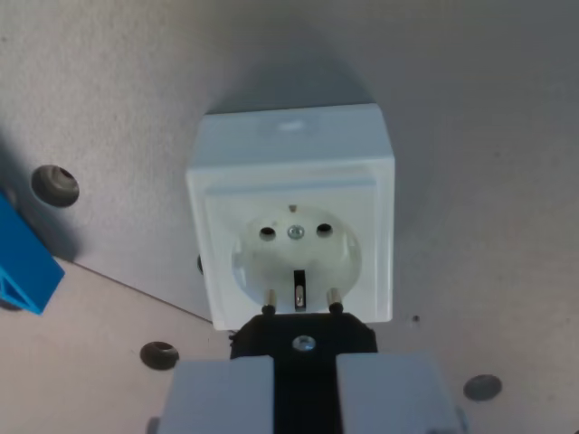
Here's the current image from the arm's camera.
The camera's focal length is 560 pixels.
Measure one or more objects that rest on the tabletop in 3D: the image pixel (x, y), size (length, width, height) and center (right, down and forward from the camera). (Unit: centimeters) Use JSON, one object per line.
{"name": "white power socket", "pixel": [275, 194], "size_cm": [5.9, 5.7, 5.0], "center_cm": [0.3, -0.2, 19.0]}

